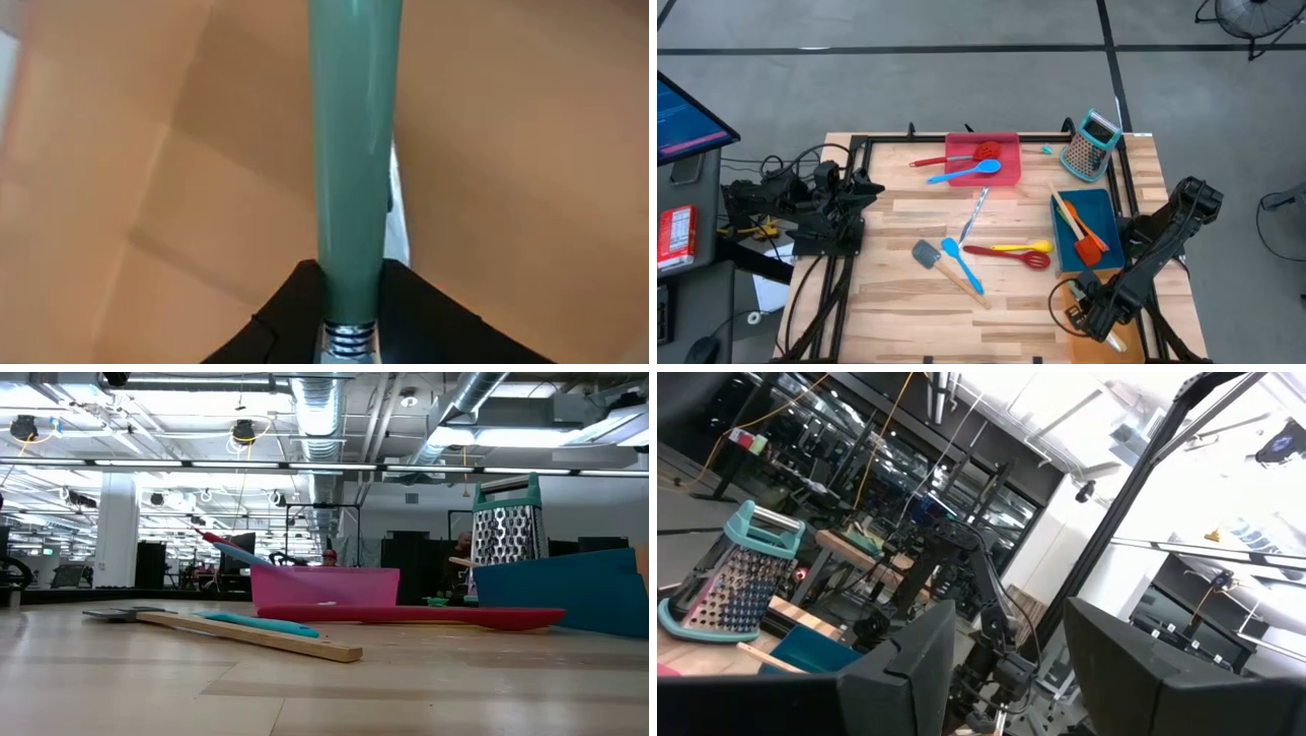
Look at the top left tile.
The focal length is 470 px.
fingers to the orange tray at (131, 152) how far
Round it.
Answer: Roughly 8 centimetres.
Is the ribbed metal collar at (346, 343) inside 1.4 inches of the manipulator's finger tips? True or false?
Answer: true
